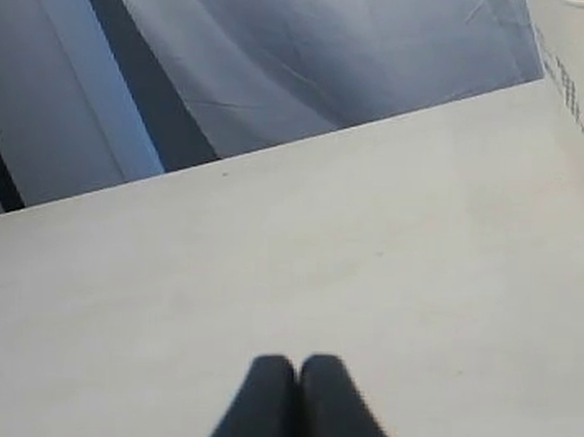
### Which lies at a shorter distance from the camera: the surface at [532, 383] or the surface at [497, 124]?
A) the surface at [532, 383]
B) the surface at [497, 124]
A)

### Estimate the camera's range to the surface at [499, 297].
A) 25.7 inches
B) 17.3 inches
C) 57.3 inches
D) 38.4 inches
B)

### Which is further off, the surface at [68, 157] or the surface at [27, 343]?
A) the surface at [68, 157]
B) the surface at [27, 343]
A)

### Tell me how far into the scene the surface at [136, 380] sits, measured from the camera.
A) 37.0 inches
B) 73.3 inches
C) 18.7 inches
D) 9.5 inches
C)

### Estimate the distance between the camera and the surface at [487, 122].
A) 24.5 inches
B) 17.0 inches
A)

